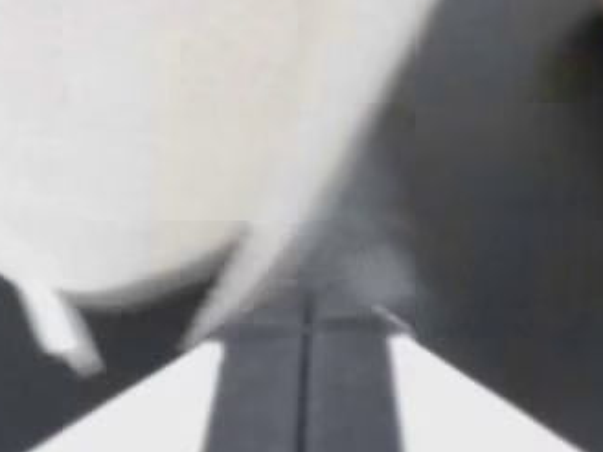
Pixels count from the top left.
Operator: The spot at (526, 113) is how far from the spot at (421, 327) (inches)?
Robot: 4.0
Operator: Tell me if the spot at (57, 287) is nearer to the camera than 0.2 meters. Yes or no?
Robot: no
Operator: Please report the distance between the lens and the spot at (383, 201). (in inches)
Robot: 16.2
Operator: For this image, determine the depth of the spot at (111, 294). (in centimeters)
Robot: 36.5
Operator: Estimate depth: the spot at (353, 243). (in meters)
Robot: 0.402
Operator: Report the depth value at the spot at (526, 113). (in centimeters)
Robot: 44.5
